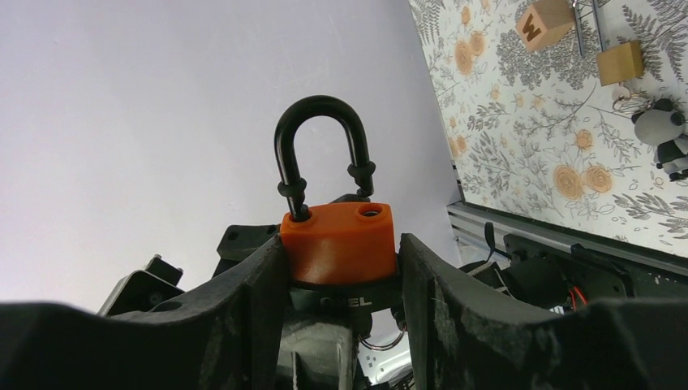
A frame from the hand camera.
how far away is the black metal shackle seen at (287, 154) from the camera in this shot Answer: 11.9 cm
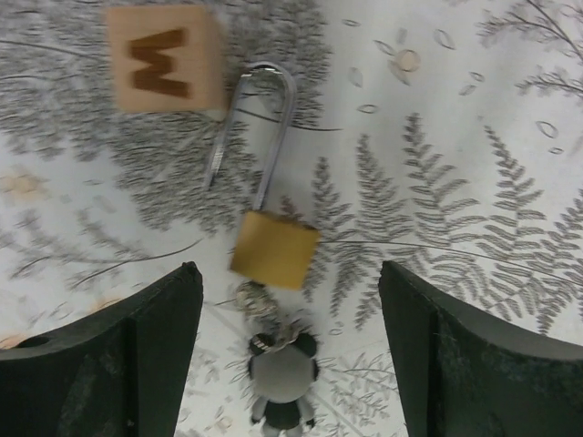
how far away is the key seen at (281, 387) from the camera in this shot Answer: 16.5 cm
